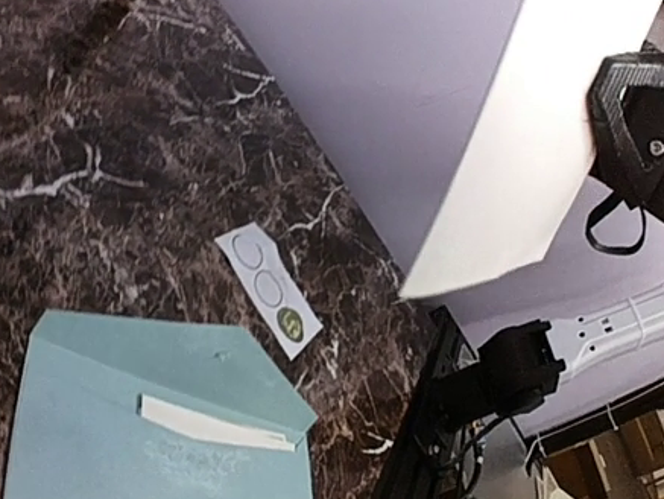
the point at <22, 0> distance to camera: 342 millimetres
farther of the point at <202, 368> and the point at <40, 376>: the point at <202, 368>
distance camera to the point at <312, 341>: 449 millimetres
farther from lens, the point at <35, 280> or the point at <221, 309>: the point at <221, 309>
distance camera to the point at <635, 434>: 4053 millimetres
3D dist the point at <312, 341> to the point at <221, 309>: 104 millimetres
